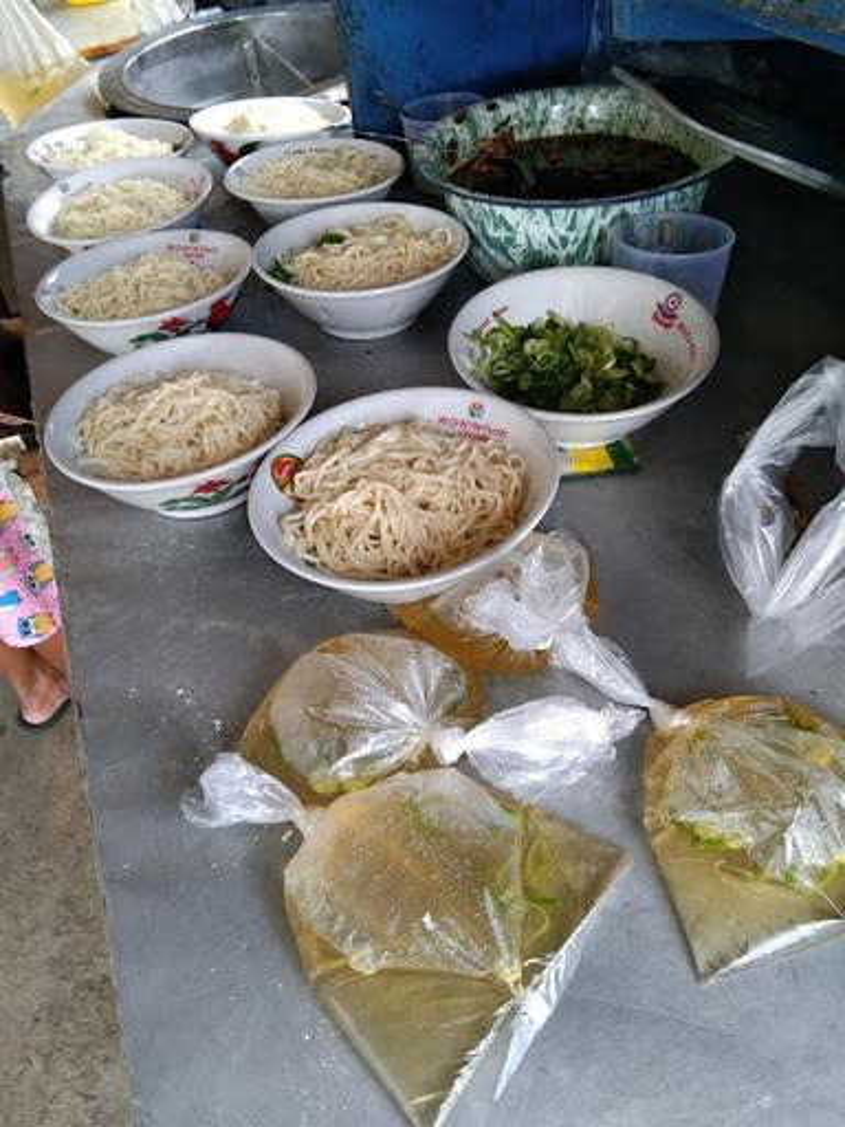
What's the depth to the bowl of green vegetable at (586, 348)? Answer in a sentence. I'd say 881 mm.
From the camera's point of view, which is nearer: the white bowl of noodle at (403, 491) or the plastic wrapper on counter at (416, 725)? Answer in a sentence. That's the plastic wrapper on counter.
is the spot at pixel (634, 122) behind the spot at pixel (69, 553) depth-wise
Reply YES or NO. YES.
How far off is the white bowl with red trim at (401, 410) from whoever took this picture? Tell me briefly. Roughly 861 mm from the viewpoint.
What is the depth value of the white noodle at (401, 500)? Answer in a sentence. It's 799 mm away.
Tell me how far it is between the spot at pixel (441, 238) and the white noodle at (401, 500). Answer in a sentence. It comes to 303 mm.
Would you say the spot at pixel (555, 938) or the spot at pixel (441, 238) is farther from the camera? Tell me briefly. The spot at pixel (441, 238), by depth.
